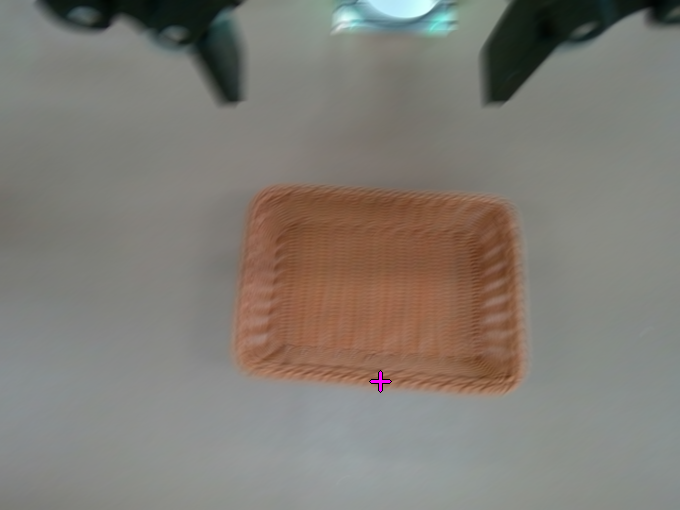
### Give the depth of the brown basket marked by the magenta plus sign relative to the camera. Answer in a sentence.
The camera is 47.8 cm from the brown basket marked by the magenta plus sign.

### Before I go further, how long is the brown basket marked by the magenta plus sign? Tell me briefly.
Looks like 34.6 cm.

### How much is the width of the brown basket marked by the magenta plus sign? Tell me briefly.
24.3 cm, roughly.

